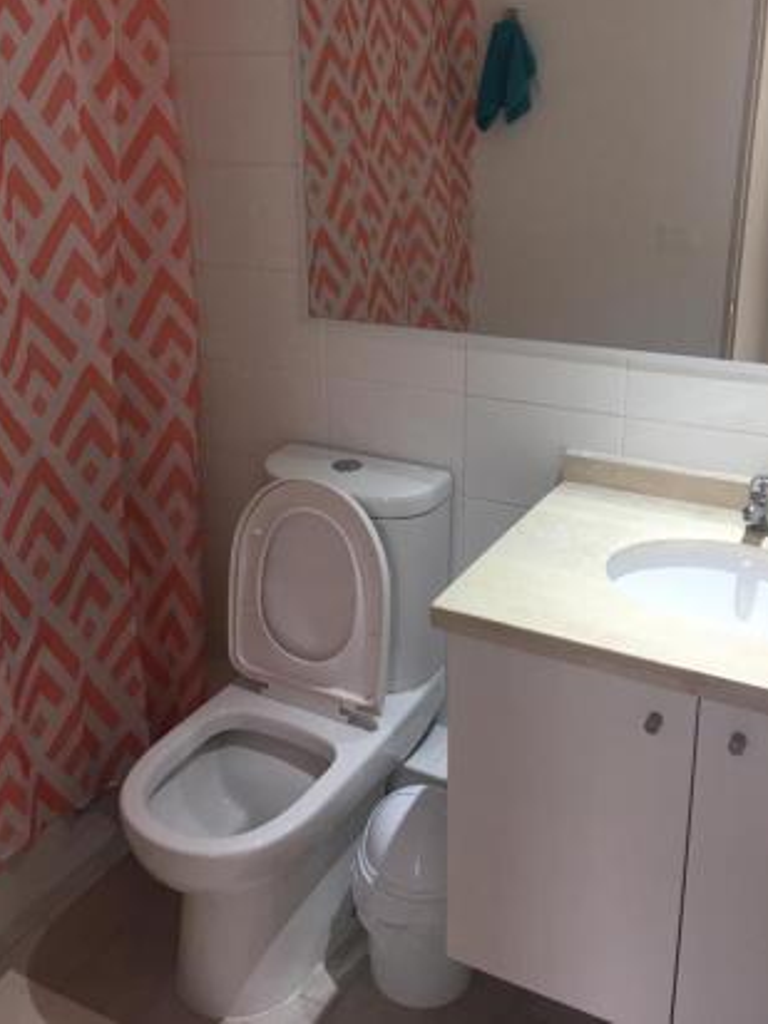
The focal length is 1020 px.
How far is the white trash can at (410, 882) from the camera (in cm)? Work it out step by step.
Endpoints: (393, 789), (419, 1009)
Physical size ≈ 38.4 cm
Apparent size = √((419 - 393)² + (1009 - 789)²) = 222 px
Distance from the camera = focal length · physical size / apparent size = 1020 · 38.4 / 222 = 176.4 cm
